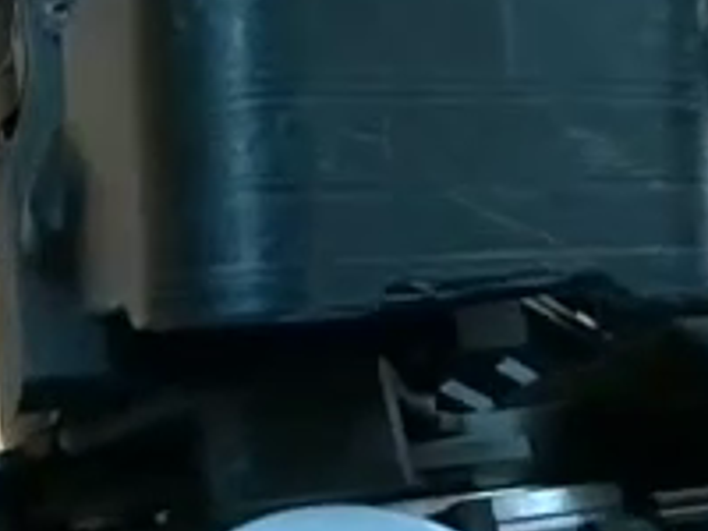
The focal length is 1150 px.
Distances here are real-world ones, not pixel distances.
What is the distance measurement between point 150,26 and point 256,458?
5.5 cm

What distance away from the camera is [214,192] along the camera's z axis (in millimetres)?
85

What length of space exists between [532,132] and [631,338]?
2.93 inches

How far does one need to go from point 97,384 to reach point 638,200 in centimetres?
6.2

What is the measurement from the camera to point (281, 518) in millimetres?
116

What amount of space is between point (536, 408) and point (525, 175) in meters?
0.078

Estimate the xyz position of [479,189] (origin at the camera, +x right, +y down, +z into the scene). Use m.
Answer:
(0.009, -0.005, 0.088)

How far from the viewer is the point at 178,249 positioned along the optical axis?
0.284 ft

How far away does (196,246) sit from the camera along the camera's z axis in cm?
8.5

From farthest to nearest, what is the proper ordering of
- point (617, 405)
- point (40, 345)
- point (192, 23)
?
point (617, 405)
point (40, 345)
point (192, 23)

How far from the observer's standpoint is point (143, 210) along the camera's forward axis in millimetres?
91

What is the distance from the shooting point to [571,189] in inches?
3.53

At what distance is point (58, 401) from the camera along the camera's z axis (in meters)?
0.125

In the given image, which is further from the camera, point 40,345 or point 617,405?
point 617,405

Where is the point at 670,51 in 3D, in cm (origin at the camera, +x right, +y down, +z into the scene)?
(2.3, -1.6, 9.3)

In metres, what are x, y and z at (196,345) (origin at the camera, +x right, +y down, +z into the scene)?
(-0.018, 0.009, 0.126)

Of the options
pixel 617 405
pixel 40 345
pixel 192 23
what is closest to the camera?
pixel 192 23

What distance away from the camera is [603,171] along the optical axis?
3.55 inches

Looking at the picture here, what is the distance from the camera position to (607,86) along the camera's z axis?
91 mm

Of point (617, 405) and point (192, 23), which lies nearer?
point (192, 23)

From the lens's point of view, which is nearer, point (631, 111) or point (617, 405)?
point (631, 111)

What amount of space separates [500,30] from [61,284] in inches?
2.36

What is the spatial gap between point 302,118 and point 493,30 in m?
0.016
